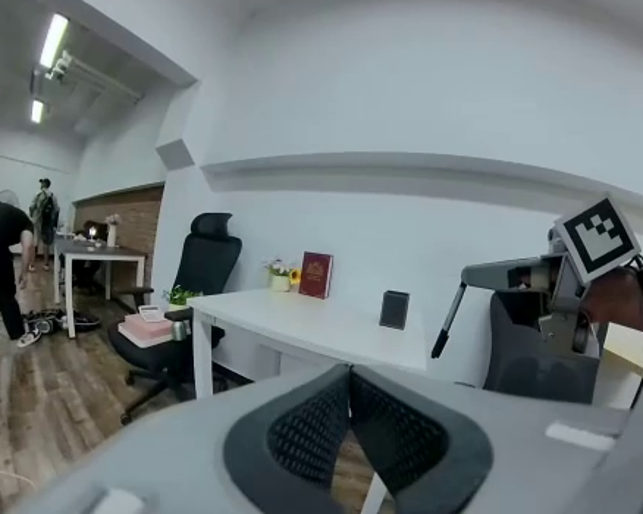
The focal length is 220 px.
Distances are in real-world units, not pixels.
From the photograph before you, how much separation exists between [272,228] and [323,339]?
3.025 ft

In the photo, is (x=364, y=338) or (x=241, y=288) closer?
(x=364, y=338)

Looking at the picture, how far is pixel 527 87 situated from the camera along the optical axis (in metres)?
0.65

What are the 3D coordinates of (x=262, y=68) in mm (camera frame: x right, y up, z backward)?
(-458, 1342, -1298)

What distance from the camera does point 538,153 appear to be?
2.128 ft

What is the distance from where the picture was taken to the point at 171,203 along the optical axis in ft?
5.06

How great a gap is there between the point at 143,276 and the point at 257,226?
1.56 m

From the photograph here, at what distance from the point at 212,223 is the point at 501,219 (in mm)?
1593

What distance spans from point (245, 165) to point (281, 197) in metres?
0.33

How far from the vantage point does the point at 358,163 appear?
110.4cm

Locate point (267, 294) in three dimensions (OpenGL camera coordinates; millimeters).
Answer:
(-256, -177, -1042)

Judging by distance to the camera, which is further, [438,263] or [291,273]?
[291,273]

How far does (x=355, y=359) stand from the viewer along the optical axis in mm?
488

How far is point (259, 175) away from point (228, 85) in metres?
0.84

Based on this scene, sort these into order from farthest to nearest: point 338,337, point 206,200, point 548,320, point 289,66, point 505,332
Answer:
point 206,200, point 289,66, point 505,332, point 338,337, point 548,320

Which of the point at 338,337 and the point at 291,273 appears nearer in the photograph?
the point at 338,337

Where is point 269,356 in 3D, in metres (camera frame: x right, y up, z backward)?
(-0.331, -0.611, -1.302)

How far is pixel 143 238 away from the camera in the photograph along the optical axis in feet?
6.72

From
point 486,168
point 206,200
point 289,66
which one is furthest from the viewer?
point 206,200

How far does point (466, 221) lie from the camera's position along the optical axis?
2.984ft

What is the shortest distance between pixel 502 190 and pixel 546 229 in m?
0.30

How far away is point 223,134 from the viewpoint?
4.482 ft

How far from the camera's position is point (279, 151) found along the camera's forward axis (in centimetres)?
115.7
